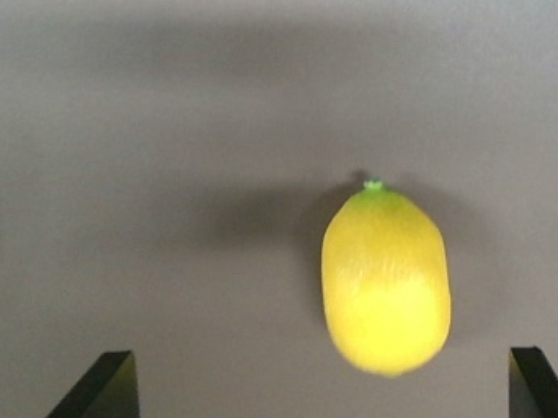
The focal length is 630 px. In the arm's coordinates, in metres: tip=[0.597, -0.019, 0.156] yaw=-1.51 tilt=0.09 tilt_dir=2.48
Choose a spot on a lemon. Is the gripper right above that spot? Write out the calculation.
Lemon: at (385, 280)
Where the gripper would land: (356, 209)
Gap right in the image ≈ 0.014 m
Gap up in the image ≈ -0.023 m
Image right, in the arm's axes = (cos(yaw), sin(yaw)) = (cos(-1.51), sin(-1.51)) = (0.061, -0.998)
Image up, in the arm's axes = (-sin(yaw), cos(yaw)) = (0.998, 0.061)
Move = gap right · image right + gap up · image up = 0.014 · (0.061, -0.998) + (-0.023) · (0.998, 0.061) = (-0.022, -0.015) m
New position = tip + move = (0.597, -0.019) + (-0.022, -0.015) = (0.575, -0.034) m
Length of the move = √((-0.022)² + (-0.015)²) = 0.027 m
Lined up (within 0.02 m)? 0.027 ≥ 0.02, so no
